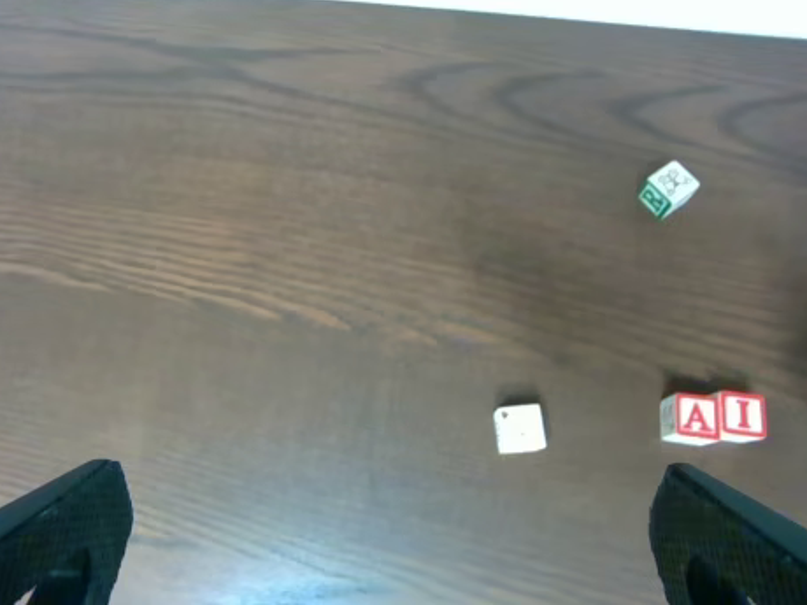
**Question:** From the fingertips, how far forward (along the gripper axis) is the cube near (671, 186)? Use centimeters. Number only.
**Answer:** 37.7

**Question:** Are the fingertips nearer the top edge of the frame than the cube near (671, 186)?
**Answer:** no

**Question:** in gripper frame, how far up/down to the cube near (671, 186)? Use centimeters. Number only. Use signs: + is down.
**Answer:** 5.5

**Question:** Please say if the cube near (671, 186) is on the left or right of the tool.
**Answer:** right

